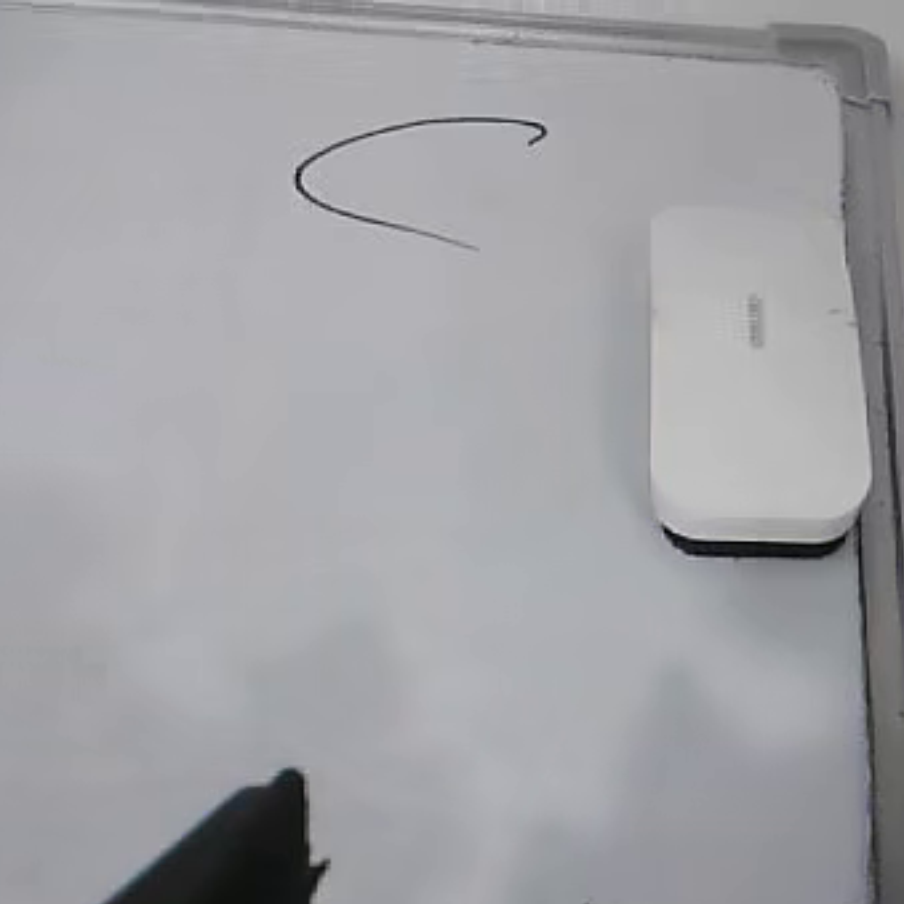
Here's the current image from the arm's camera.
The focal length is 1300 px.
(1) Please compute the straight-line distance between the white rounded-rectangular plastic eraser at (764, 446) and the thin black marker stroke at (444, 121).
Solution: approximately 21.4 cm
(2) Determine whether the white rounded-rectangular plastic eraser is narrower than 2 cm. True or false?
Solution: false
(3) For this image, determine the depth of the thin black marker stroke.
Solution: approximately 48.9 cm
